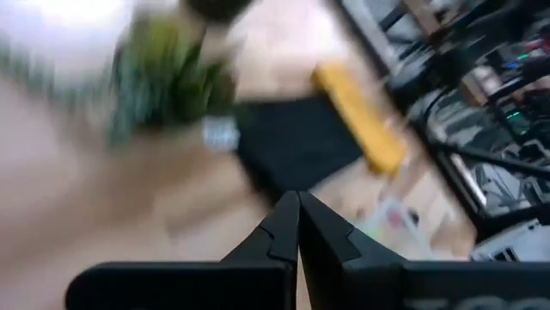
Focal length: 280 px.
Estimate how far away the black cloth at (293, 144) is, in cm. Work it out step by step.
Physical span ~ 13.7 cm
Endpoints: (268, 102), (317, 182)
Span in pixels = sqrt((317 - 268)**2 + (182 - 102)**2) = 94 px
Distance from the camera = focal length * physical span / span in pixels = 280 * 13.7 / 94 = 40.8 cm
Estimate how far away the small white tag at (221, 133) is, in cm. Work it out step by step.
Physical span ~ 4.4 cm
Endpoints: (203, 133), (239, 133)
Span in pixels = 239 - 203 = 36 px
Distance from the camera = focal length * physical span / span in pixels = 280 * 4.4 / 36 = 34.2 cm
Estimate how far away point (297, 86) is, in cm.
47.4
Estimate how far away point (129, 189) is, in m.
0.252
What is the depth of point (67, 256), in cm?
21.5
